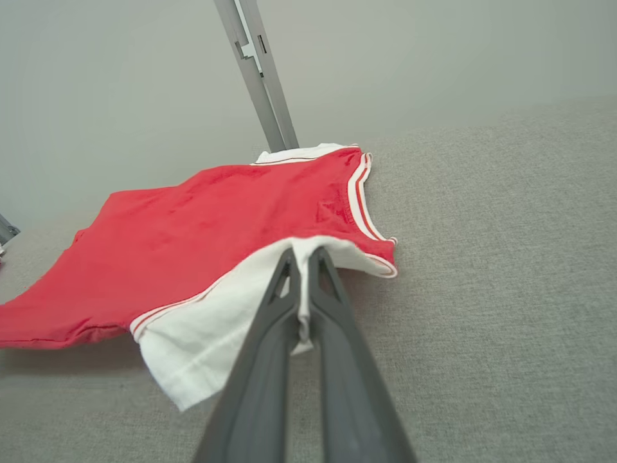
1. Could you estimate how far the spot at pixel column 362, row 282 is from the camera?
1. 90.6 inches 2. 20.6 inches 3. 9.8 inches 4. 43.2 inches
3
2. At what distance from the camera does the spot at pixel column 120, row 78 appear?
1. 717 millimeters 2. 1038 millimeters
1
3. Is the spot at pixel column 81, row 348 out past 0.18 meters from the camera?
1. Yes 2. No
1
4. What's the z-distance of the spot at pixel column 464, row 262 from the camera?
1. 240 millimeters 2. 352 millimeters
1
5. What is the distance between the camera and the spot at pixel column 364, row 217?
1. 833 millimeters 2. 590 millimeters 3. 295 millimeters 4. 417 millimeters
3
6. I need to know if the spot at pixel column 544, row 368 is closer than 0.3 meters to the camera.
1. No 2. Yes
2
